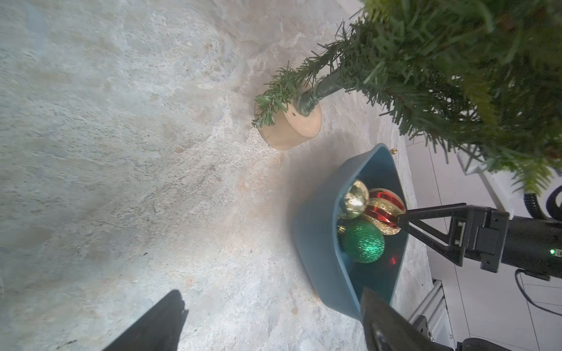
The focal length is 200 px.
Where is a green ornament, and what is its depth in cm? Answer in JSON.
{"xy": [363, 238], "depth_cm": 27.0}
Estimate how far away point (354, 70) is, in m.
0.151
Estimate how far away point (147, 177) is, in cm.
16.3
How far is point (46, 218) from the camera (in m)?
0.125
